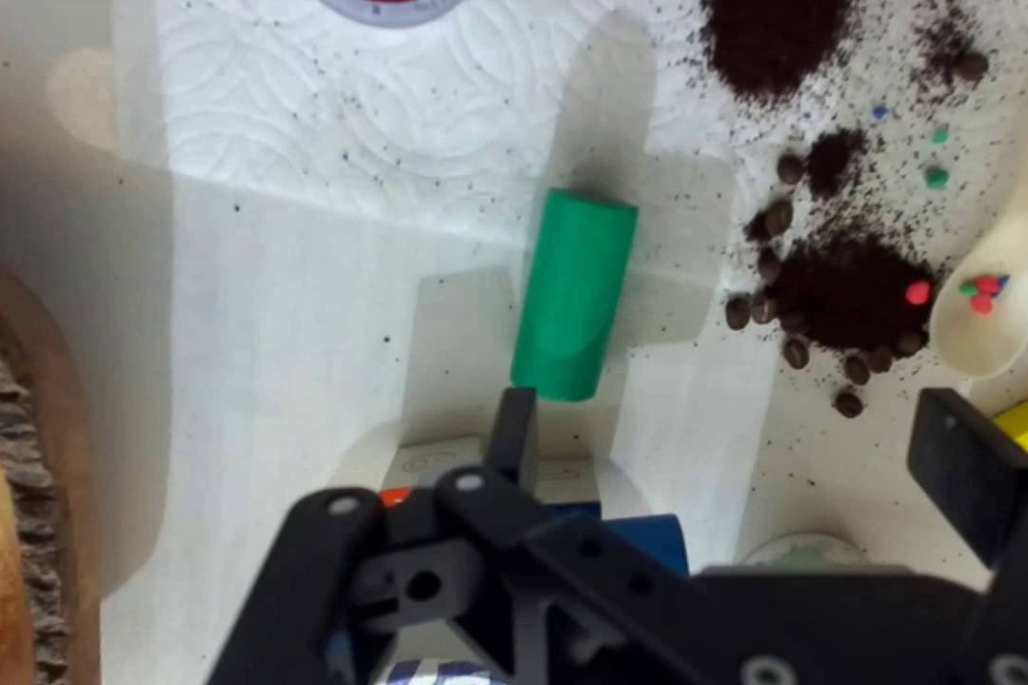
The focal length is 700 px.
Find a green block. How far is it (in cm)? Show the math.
Position in the image: (575, 295)
Endpoints: (547, 399), (593, 199)
Span in the image = sqrt((593 - 547)^2 + (399 - 199)^2) = 205 px
Real span: about 6.0 cm
Distance from the camera = focal length * real span / span in the image = 700 * 6.0 / 205 = 20.5 cm
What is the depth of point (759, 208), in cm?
22.4
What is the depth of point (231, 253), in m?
0.216
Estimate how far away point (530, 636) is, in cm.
9.7
